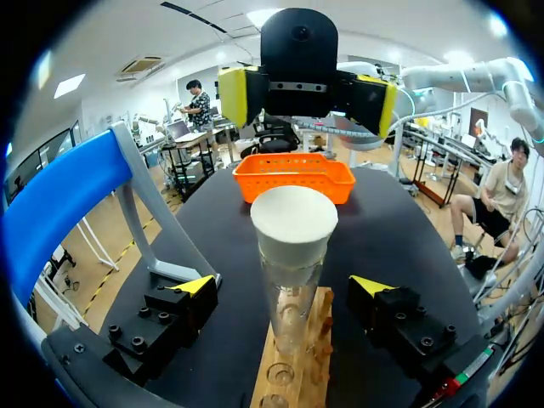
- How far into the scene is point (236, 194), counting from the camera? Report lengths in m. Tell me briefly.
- The estimated depth of point (236, 194) from the camera is 0.510 m.
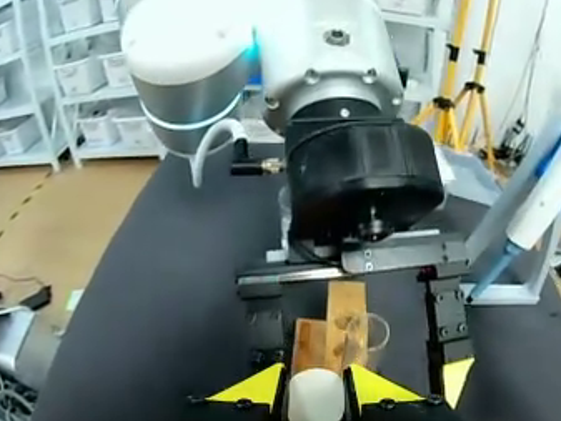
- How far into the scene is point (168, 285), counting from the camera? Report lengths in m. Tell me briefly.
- The estimated depth of point (168, 285) from the camera is 0.444 m.
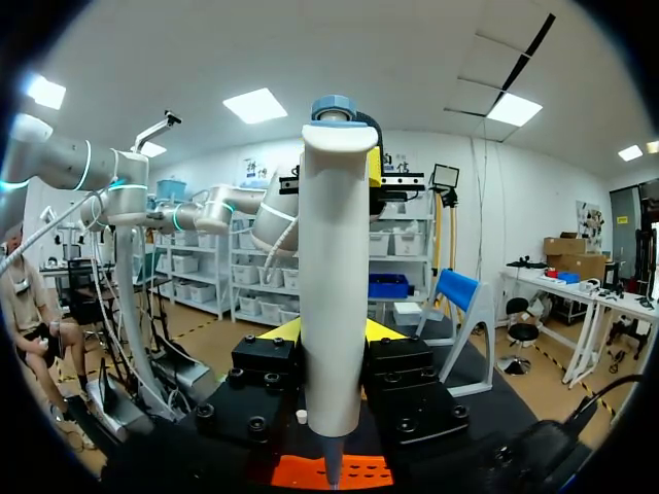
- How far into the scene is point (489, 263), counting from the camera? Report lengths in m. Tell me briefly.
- The estimated depth of point (489, 263) from the camera is 2.376 m.
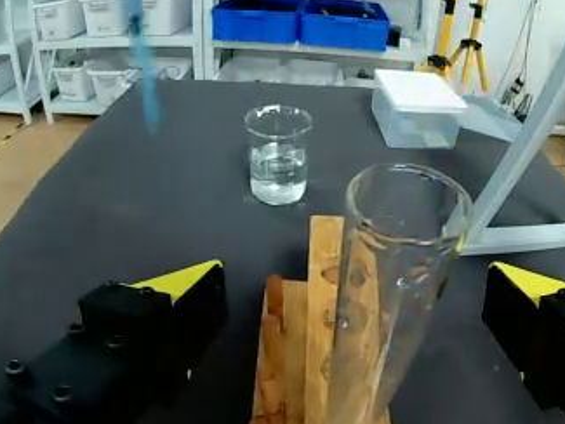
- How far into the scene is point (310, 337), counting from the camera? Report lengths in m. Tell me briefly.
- The estimated depth of point (310, 337) from the camera is 0.171 m.
